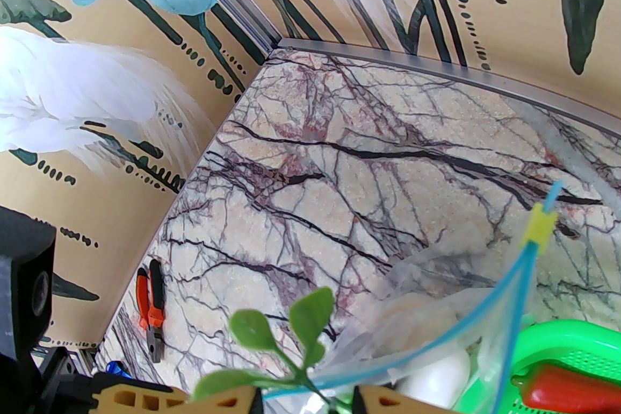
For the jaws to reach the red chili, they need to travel 18.3 cm to the right, 13.8 cm down and 4.7 cm forward.
